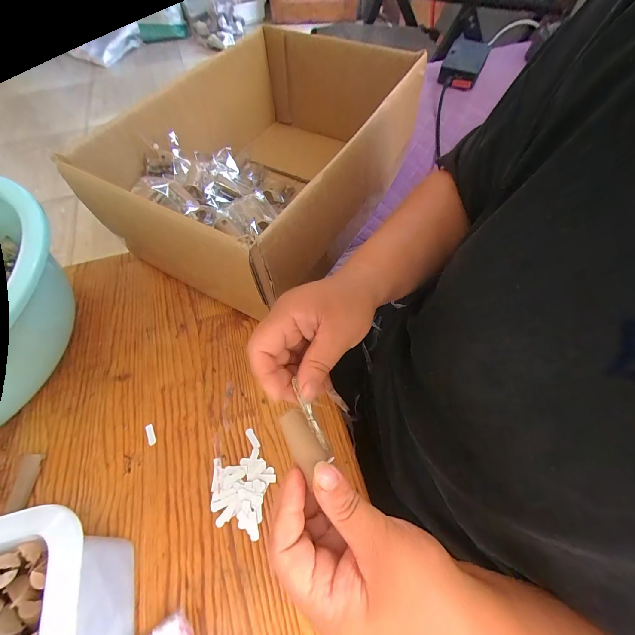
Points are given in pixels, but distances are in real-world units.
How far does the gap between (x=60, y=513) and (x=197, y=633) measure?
15.6cm

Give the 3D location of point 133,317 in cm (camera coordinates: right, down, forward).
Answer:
(-24.5, 0.0, 39.5)

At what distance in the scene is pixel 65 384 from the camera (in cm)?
35.2

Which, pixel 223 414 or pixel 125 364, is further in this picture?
pixel 125 364

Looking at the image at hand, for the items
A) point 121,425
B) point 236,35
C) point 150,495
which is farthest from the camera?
point 236,35

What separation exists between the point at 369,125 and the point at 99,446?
0.457 metres

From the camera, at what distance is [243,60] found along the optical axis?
0.433 m

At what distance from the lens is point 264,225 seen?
0.365 metres

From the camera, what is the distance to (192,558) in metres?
0.267

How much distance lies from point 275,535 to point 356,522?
0.046 metres

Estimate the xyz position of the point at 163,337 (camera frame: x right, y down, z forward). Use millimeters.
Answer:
(-196, 26, 377)

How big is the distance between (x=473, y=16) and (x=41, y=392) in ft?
4.285

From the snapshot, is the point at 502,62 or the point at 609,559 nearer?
the point at 609,559

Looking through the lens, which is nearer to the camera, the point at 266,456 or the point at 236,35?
the point at 266,456

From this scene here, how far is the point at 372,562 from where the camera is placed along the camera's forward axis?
157mm

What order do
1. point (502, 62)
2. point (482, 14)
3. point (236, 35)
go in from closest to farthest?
point (502, 62) < point (482, 14) < point (236, 35)

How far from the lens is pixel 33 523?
187 millimetres

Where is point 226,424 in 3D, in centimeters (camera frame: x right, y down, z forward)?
(-9.9, 11.6, 32.3)

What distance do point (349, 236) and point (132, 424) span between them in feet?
1.121

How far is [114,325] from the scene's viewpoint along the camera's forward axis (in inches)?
15.38

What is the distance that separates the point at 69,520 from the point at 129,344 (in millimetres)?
224

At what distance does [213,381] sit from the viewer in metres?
0.350

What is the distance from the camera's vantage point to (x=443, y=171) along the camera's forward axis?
324mm
